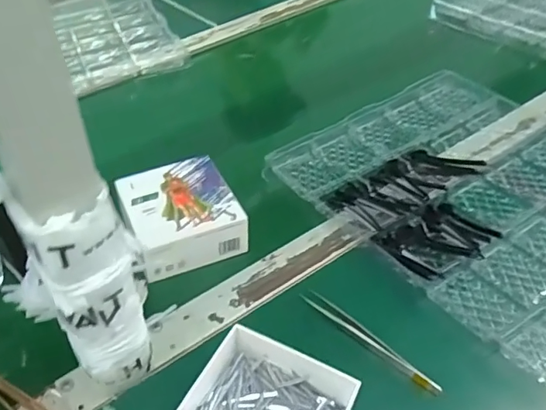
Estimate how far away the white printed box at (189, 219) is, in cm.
50.1
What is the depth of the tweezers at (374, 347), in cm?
40.9
